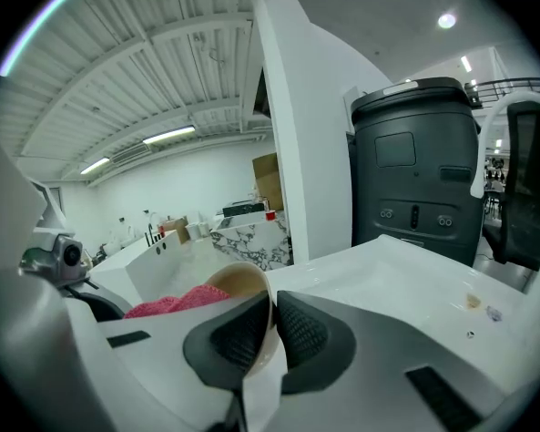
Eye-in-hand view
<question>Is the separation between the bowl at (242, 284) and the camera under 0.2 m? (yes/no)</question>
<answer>Yes.</answer>
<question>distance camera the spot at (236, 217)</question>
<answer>From the lens, the spot at (236, 217) is about 1.23 m away.</answer>
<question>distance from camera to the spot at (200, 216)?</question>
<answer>From the look of it, the spot at (200, 216) is 4.19 m from the camera.</answer>
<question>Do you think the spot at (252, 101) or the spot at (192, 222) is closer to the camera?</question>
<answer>The nearer to the camera, of the spot at (252, 101) and the spot at (192, 222), is the spot at (252, 101).</answer>
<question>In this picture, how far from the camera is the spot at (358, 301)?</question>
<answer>The spot at (358, 301) lies at roughly 0.24 m from the camera.</answer>
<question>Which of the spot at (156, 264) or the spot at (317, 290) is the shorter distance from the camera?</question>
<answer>Between the spot at (156, 264) and the spot at (317, 290), the one that comes first in depth is the spot at (317, 290).</answer>
